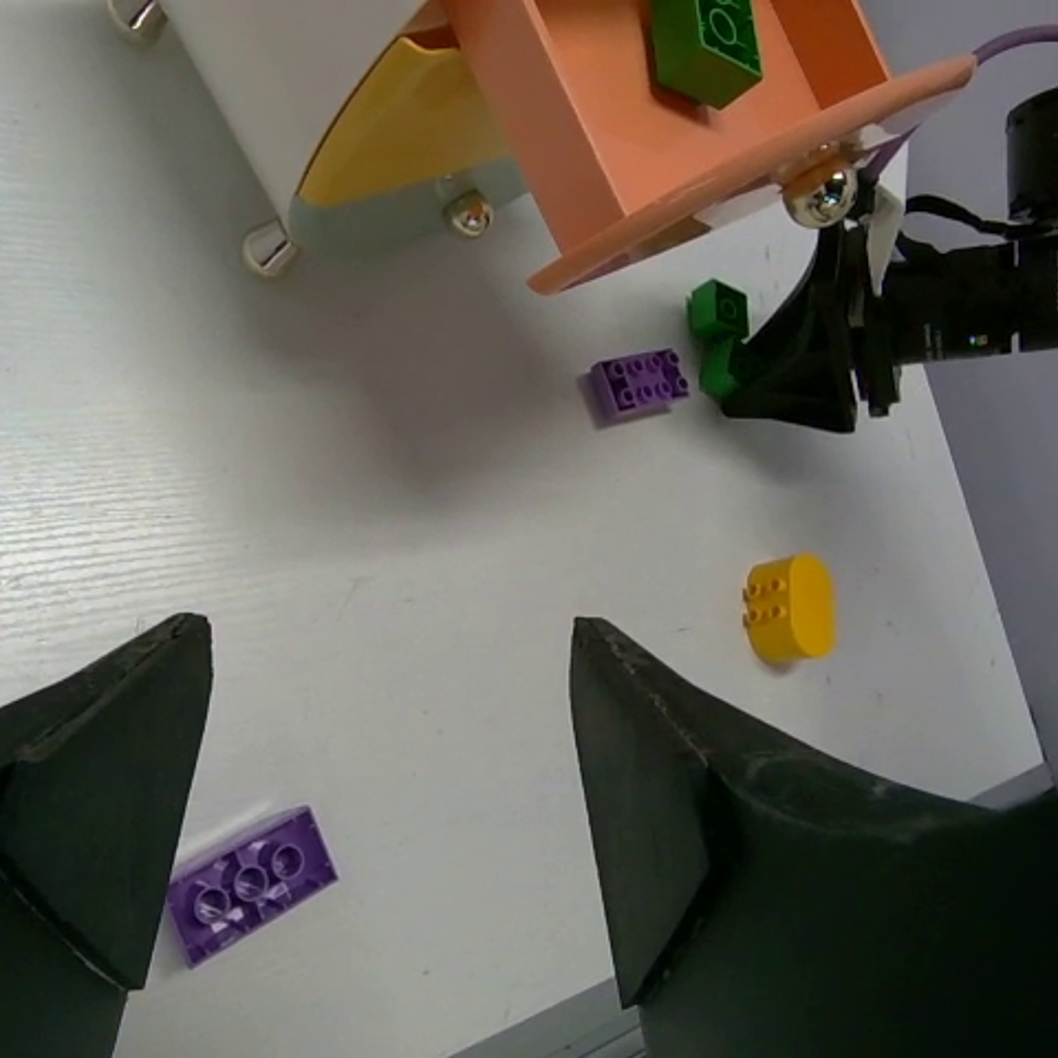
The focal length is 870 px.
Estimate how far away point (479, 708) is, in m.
0.414
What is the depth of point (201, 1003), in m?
0.324
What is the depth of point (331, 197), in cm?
31.4
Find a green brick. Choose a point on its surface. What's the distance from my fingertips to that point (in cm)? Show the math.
Where the fingertips would meet: pixel (386, 635), depth ≈ 14.9 cm
Green brick: pixel (706, 38), depth ≈ 29.1 cm
Forward = object depth - fingertip depth = 29.1 - 14.9 = 14.2 cm
Right of the fingertips ≈ 10.3 cm
Down from the fingertips ≈ -18.6 cm
Total distance = √(forward² + right² + down²) = √(14.2² + 10.3² + (-18.6)²) = 25.6 cm
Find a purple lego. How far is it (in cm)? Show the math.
Pixel: (230, 891)
Edges: (177, 923), (321, 838)
Size in pixels = √((321 - 177)² + (923 - 838)²) = 167 px
Physical size ≈ 6.1 cm
Depth = focal length × physical size / size in pixels = 870 × 6.1 / 167 = 31.8 cm
